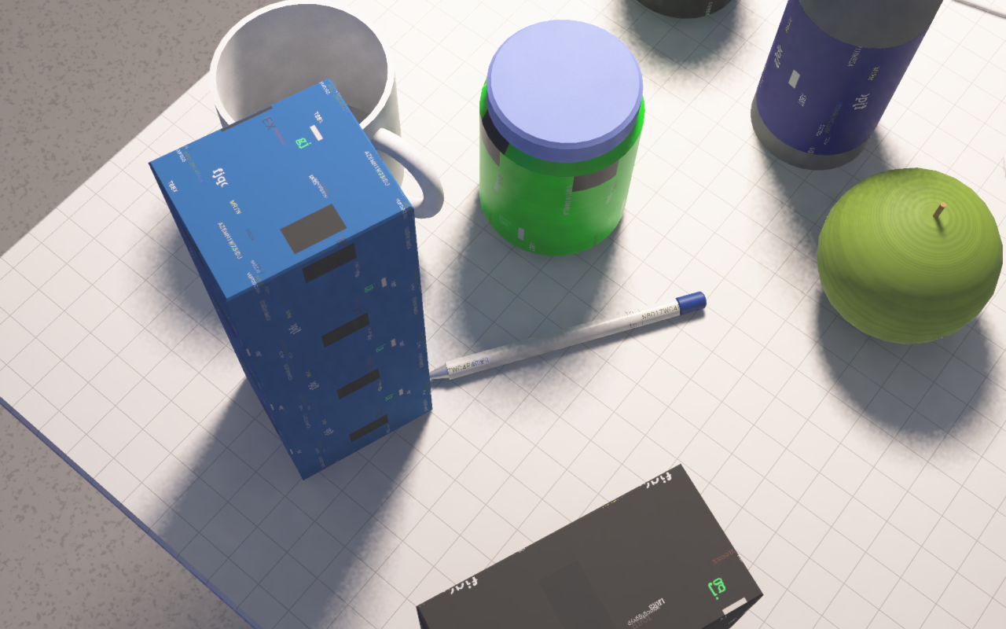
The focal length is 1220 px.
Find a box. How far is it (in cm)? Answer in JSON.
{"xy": [308, 270], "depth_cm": 40.6}
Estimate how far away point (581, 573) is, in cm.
48.3
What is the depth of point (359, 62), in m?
0.612
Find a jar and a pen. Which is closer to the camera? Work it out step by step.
Jar: at (559, 136), depth: about 53.2 cm
Pen: at (570, 336), depth: about 59.4 cm
Compare the depths: 53.2 < 59.4
Closer to the camera: jar
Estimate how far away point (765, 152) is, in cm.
65.1
